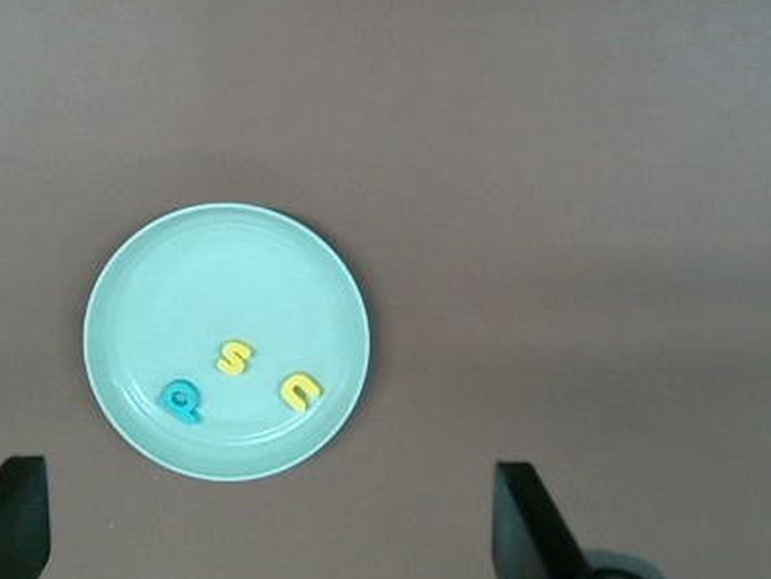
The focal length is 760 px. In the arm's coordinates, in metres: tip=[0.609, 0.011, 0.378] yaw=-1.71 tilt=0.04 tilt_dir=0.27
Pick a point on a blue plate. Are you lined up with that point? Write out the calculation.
Blue plate: at (216, 278)
Where the gripper would land: (316, 249)
Offset right in the image ~ -0.073 m
Offset up in the image ~ -0.022 m
Image right, in the arm's axes = (cos(yaw), sin(yaw)) = (cos(-1.71), sin(-1.71)) = (-0.139, -0.990)
Image up, in the arm's axes = (-sin(yaw), cos(yaw)) = (0.990, -0.139)
Move = offset right * image right + offset up * image up = -0.073 * (-0.139, -0.990) + (-0.022) * (0.990, -0.139) = (-0.012, 0.075) m
Target = tip + move = (0.609, 0.011) + (-0.012, 0.075) = (0.597, 0.086) m
Length of the move = sqrt((-0.012)**2 + 0.075**2) = 0.076 m
Lined up (within 0.02 m)? 0.076 >= 0.02, so no
